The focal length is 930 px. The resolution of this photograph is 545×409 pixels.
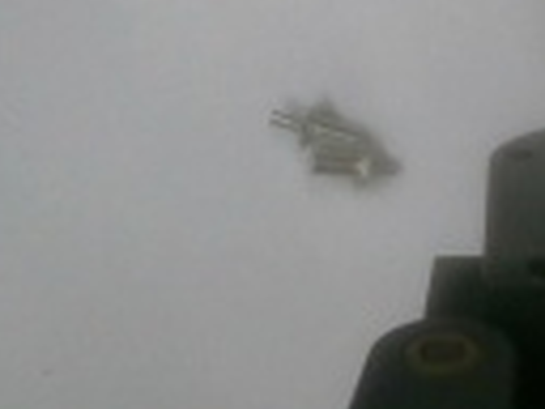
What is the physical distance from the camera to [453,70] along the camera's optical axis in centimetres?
18.2

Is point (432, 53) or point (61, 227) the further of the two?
point (61, 227)

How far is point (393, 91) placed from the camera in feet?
0.609

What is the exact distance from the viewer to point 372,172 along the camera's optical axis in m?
0.187

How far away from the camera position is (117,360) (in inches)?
7.96

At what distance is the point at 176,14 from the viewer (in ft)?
0.645

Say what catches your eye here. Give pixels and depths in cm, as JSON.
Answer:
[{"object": "screw", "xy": [338, 146], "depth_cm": 18.9}]

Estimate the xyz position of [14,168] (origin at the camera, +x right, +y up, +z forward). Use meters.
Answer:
(-0.050, 0.008, 0.206)

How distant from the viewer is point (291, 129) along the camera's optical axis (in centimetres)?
19.1

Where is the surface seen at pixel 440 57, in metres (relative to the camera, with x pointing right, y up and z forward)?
(0.033, 0.029, 0.183)

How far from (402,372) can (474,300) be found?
0.049 ft

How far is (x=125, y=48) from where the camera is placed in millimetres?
200

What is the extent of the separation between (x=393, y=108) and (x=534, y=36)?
1.25 inches

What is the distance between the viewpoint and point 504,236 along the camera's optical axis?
0.276ft

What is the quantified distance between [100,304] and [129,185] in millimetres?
25

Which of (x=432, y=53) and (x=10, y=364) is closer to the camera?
(x=432, y=53)

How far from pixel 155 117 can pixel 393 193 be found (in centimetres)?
5.1
